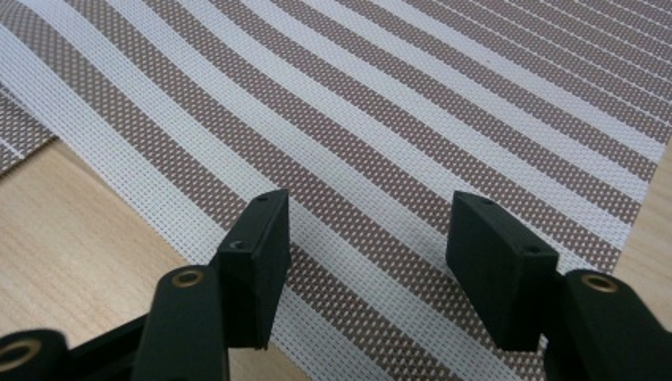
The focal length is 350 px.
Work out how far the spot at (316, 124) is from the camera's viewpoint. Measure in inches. 5.2 in
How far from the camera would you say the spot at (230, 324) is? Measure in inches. 2.6 in
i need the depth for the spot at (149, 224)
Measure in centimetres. 11.0 cm
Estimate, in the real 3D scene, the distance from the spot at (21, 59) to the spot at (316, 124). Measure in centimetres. 12.1 cm
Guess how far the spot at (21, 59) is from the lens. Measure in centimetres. 13.6 cm
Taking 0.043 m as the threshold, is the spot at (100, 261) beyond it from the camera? Yes
